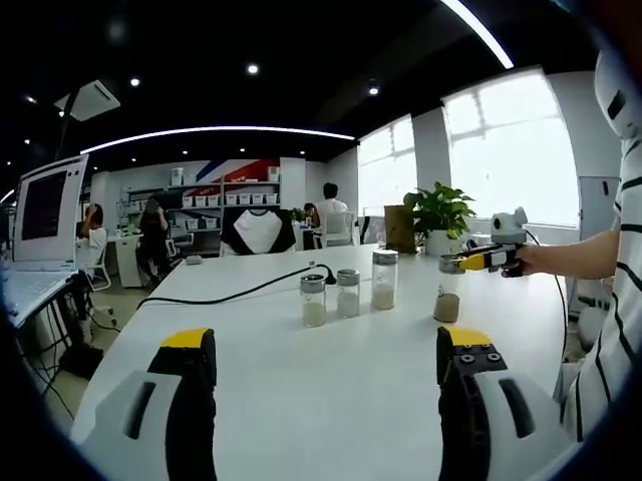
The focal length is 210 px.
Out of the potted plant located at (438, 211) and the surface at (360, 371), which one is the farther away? The potted plant located at (438, 211)
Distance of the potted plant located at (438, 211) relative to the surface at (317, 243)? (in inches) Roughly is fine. Approximately 88in
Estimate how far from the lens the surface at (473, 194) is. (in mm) Approximately 2115mm
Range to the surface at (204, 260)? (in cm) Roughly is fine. Approximately 93cm
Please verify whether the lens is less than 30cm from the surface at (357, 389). Yes
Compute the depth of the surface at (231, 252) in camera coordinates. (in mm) Approximately 1168mm
